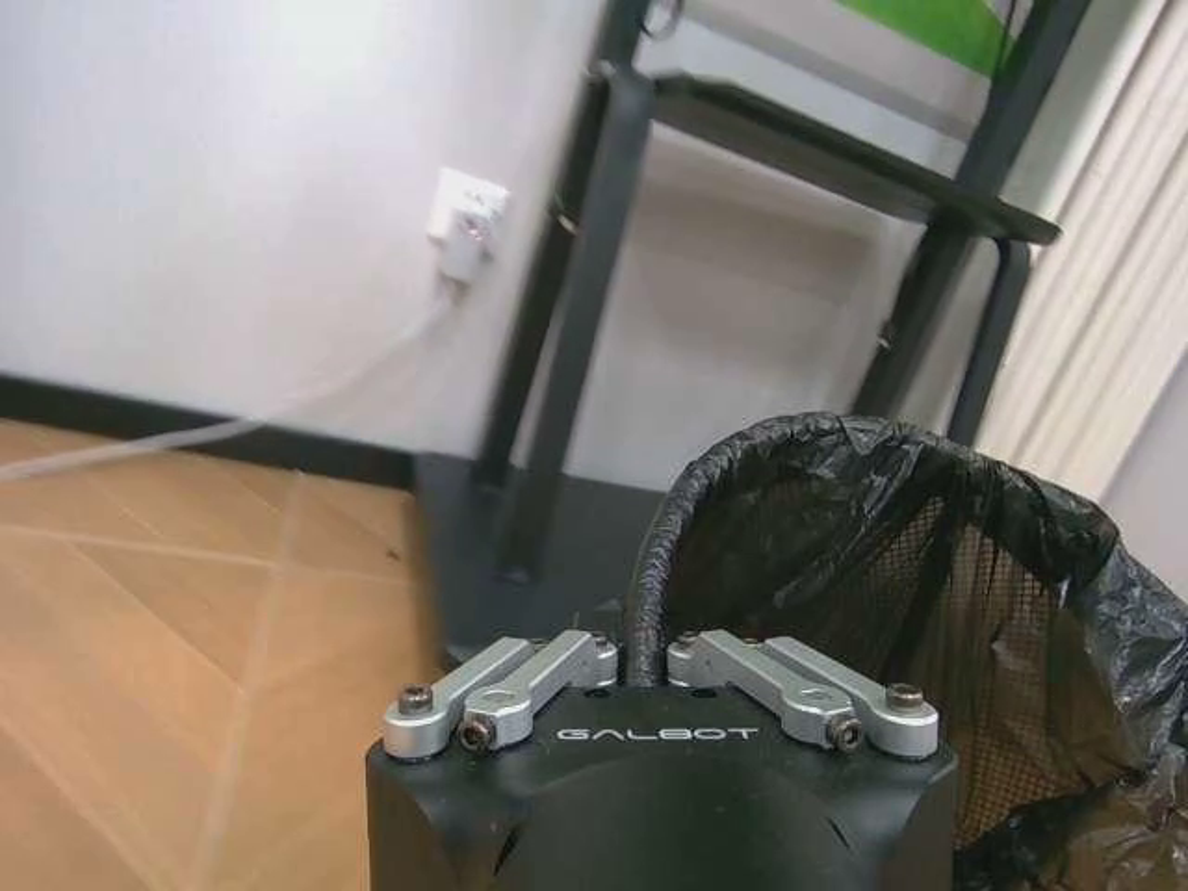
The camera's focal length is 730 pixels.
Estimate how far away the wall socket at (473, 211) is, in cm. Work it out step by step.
Real size ≈ 8.3 cm
Opposite edges: (434, 201), (501, 218)
Apparent size = √((501 − 434)² + (218 − 201)²) = 69 px
Depth = focal length × real size ÷ apparent size = 730 × 8.3 ÷ 69 = 87.8 cm
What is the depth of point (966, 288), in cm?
105.1
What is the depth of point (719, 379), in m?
1.10
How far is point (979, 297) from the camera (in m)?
1.03
